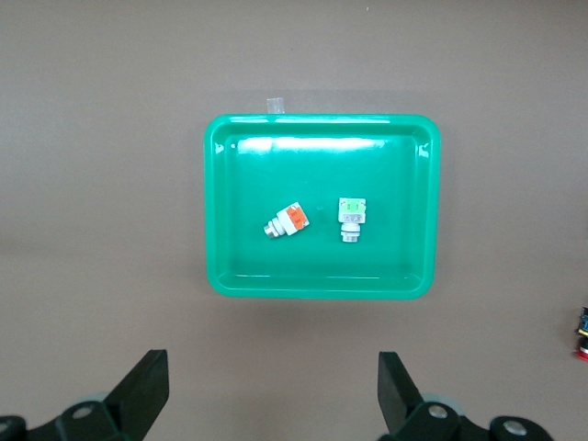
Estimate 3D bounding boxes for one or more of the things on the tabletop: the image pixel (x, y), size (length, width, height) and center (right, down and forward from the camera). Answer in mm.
1. green plastic tray: [255, 165]; [325, 263, 31]; [39, -18, 520] mm

